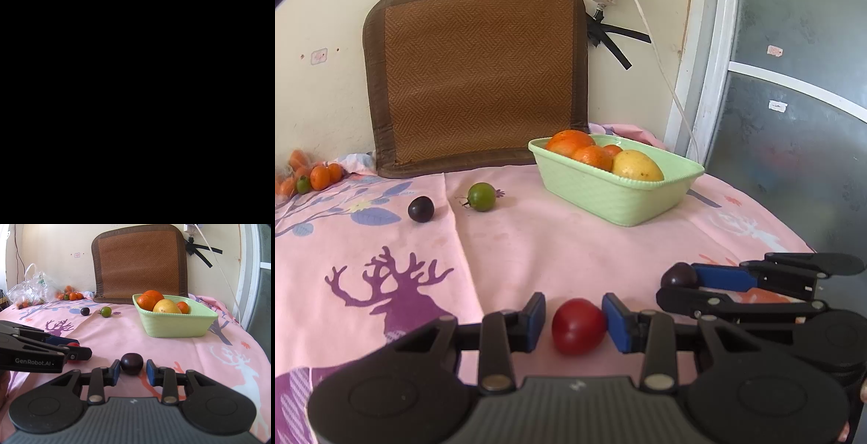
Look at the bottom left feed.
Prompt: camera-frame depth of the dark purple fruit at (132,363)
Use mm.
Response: approx. 141 millimeters

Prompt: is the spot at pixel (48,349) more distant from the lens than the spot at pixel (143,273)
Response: nope

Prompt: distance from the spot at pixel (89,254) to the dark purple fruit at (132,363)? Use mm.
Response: approx. 560 millimeters

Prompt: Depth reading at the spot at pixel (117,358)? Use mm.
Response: approx. 183 millimeters

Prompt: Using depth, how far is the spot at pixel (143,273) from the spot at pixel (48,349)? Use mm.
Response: approx. 456 millimeters

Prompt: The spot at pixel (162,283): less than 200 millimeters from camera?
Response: nope

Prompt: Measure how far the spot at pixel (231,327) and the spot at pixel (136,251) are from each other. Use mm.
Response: approx. 431 millimeters

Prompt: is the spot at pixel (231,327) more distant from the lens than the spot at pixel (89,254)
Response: nope

